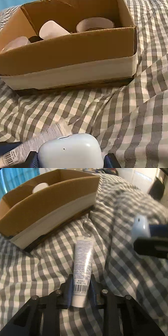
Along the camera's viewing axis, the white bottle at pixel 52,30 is twenty-two centimetres out.
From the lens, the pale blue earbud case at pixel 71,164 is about ten centimetres away.
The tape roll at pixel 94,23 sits thirty-three centimetres from the camera.
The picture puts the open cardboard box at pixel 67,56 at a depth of nineteen centimetres.
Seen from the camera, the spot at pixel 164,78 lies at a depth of nineteen centimetres.
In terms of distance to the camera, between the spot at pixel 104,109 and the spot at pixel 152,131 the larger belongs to the spot at pixel 104,109.
